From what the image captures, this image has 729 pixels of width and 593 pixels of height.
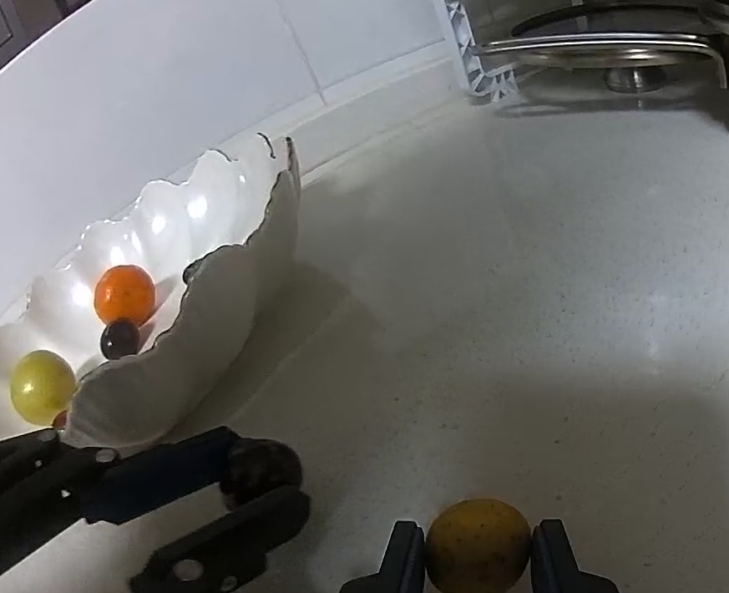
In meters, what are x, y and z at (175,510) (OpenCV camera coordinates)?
(-0.086, 0.087, 0.200)

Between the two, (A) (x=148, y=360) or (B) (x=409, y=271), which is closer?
(A) (x=148, y=360)

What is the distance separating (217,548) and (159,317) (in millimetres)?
246

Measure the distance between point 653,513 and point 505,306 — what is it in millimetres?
111

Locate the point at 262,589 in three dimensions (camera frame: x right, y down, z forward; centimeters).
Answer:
(-3.9, 9.6, 15.3)

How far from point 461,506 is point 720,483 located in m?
0.078

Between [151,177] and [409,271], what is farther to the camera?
[151,177]

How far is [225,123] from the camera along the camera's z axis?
1.422ft

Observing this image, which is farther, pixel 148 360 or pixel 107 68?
pixel 107 68

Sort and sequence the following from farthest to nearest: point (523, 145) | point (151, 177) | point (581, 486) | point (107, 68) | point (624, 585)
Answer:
point (151, 177) → point (107, 68) → point (523, 145) → point (581, 486) → point (624, 585)

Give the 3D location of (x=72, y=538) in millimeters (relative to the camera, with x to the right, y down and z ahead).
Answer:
(-161, 113, 218)

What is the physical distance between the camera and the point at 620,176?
0.859 feet

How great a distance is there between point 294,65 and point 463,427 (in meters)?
0.378

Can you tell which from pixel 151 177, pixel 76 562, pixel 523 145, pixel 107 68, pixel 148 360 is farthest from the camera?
pixel 151 177

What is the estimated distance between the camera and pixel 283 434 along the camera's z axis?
207 millimetres

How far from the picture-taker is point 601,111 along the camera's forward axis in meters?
0.348

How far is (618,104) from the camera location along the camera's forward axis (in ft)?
1.152

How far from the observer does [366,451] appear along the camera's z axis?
0.594 feet

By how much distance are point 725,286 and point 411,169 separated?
0.803 feet

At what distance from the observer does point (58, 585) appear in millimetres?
197

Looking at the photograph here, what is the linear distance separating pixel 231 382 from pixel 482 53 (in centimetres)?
26.5

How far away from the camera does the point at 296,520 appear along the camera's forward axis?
5.65 inches

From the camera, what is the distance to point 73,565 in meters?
0.203
